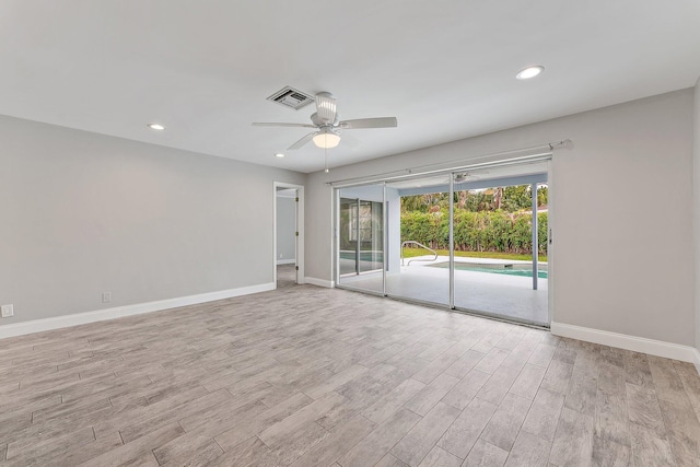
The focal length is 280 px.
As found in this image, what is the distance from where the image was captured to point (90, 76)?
7.81ft

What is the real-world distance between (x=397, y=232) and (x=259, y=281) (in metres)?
3.49

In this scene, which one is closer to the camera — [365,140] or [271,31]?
[271,31]

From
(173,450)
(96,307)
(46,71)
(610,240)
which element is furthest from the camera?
(96,307)

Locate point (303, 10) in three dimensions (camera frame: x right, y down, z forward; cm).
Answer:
(-28, -133, 168)

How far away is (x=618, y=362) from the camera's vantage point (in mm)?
2590

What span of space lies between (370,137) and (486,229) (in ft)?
16.2

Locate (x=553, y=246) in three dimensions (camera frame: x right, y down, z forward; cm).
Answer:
(239, 15, 331)

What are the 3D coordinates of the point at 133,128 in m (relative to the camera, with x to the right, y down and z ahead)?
(-2.77, -1.35, 3.62)

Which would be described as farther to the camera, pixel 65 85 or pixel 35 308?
pixel 35 308

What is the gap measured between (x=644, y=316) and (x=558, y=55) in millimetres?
2644

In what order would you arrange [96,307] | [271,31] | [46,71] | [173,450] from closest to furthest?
[173,450] < [271,31] < [46,71] < [96,307]

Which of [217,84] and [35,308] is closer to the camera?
[217,84]

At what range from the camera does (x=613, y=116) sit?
2951 millimetres

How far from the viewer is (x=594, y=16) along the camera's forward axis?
5.68 ft

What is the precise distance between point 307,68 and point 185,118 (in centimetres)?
190

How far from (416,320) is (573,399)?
1899mm

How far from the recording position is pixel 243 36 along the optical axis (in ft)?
6.24

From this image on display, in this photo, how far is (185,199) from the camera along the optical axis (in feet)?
15.2

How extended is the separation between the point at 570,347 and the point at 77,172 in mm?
6198

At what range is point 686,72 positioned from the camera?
2344mm

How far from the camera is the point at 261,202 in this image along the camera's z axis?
562 centimetres

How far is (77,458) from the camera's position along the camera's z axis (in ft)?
4.97
